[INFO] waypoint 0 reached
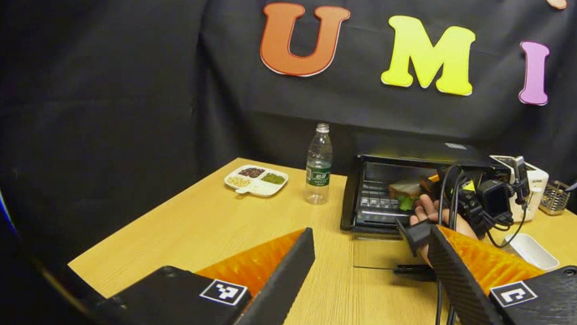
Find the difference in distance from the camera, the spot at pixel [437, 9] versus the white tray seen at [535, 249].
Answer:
by 34.8 centimetres
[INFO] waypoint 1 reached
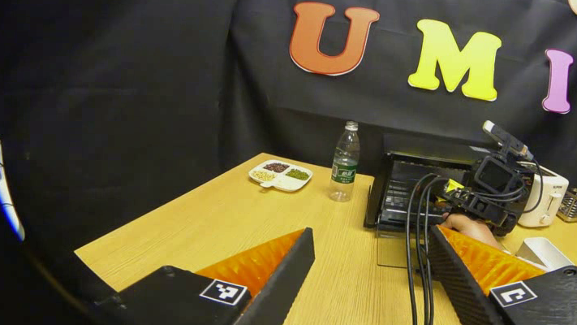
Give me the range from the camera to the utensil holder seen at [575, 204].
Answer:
Roughly 35.6 centimetres.
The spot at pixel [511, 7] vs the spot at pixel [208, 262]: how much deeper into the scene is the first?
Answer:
Approximately 16.2 centimetres.
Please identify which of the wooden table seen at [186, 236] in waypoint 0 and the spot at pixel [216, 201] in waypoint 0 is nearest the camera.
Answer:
The wooden table seen at [186, 236] in waypoint 0 is closest.
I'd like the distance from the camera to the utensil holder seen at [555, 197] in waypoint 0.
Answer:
About 40.4 centimetres.
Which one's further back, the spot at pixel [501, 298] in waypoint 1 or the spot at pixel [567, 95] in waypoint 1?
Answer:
The spot at pixel [567, 95] in waypoint 1 is further.
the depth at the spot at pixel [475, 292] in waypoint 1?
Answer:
I'd estimate 6.9 centimetres.
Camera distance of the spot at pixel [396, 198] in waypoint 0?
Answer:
Its depth is about 53.6 centimetres.
